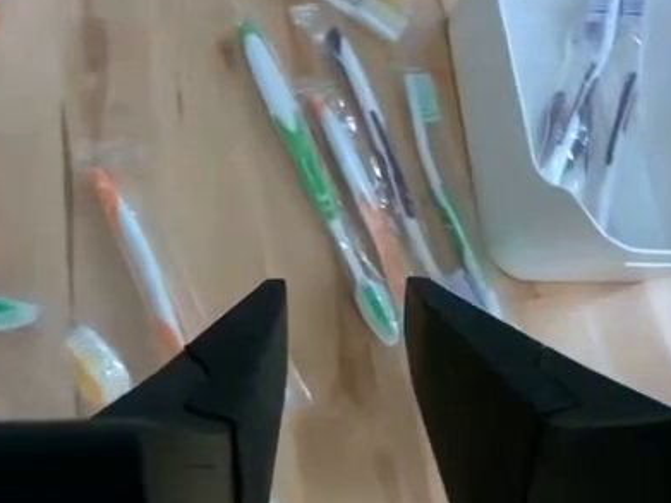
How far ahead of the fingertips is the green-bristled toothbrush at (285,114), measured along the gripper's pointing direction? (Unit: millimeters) 187
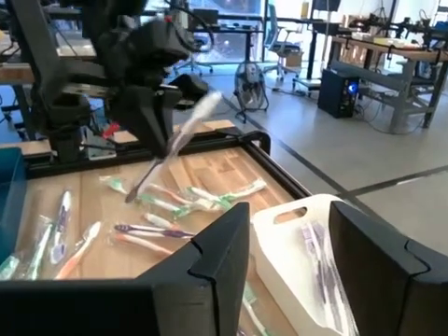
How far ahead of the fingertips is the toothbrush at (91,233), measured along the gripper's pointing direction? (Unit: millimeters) 280
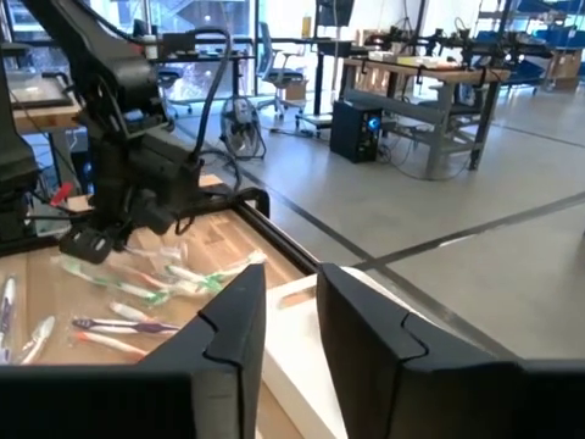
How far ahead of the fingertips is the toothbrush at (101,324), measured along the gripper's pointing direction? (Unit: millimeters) 284
